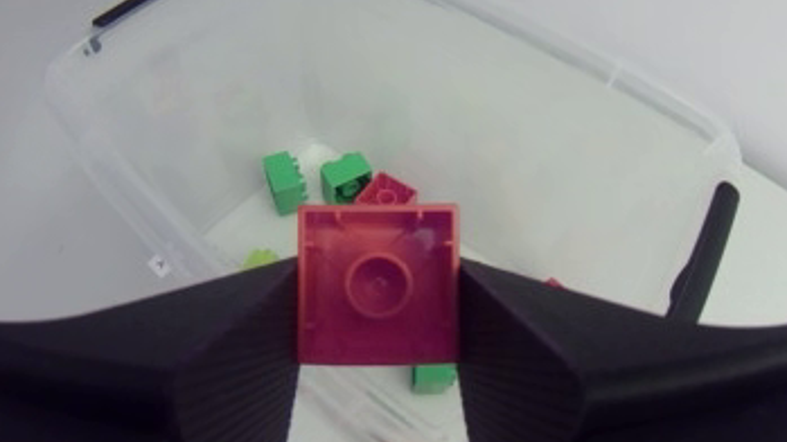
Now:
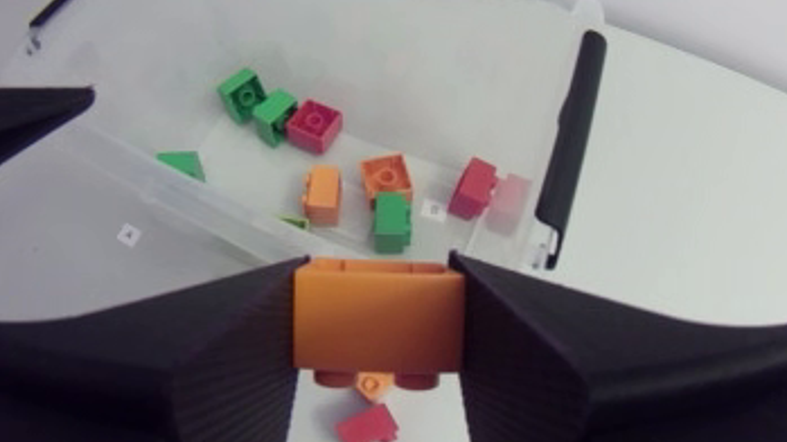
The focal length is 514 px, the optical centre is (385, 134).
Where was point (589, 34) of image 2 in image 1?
[723, 186]
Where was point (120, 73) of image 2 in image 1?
[186, 95]
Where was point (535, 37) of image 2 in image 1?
[658, 164]
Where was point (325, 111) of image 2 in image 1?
[400, 189]
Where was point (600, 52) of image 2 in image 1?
[733, 206]
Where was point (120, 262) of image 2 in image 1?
[143, 290]
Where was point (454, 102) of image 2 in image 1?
[547, 212]
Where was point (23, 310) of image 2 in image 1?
[30, 306]
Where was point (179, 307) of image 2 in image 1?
on the gripper
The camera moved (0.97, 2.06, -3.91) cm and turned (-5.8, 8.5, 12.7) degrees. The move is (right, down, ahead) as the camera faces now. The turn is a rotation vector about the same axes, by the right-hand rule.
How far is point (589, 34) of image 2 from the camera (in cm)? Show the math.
Match in image 1: (723, 186)
Lens distortion: too large to triangulate
Estimated depth ≈ 22.1 cm
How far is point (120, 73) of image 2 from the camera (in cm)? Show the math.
Match in image 1: (186, 95)
Lens distortion: too large to triangulate
Estimated depth ≈ 30.3 cm
